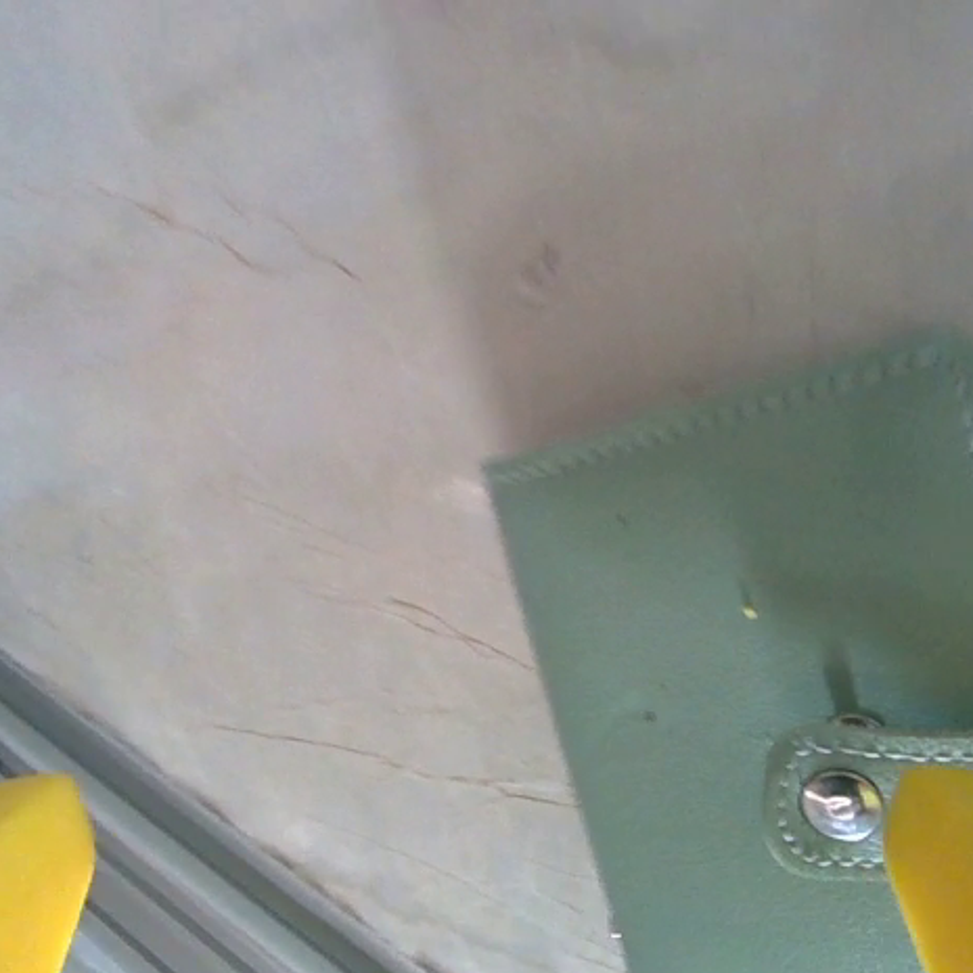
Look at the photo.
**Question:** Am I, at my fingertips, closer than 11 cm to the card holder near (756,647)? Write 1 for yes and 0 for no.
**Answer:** 1

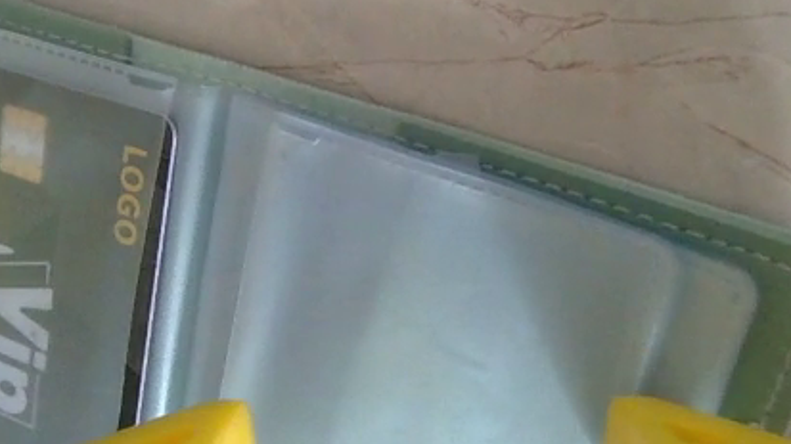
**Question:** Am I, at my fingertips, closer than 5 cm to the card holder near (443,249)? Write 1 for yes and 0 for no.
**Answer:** 1

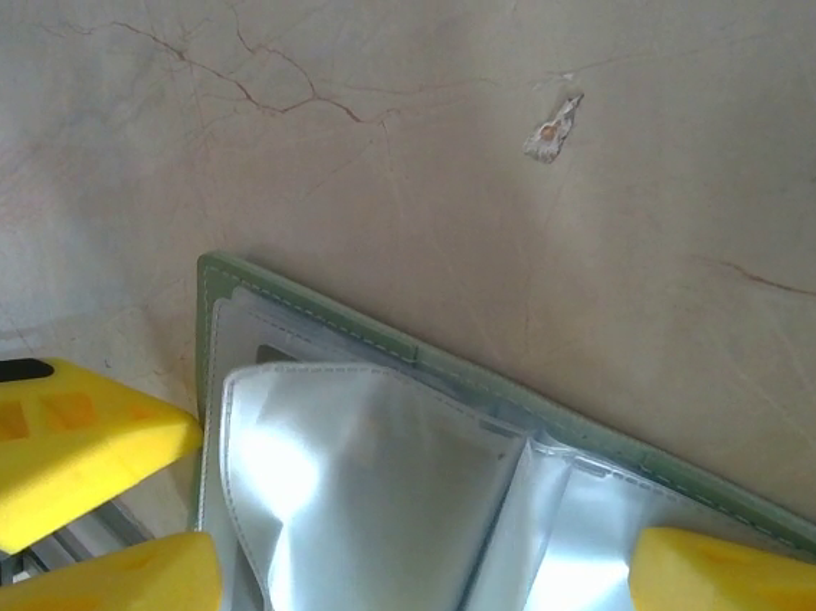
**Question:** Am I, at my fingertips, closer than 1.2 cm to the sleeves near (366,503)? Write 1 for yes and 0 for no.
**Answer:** 0

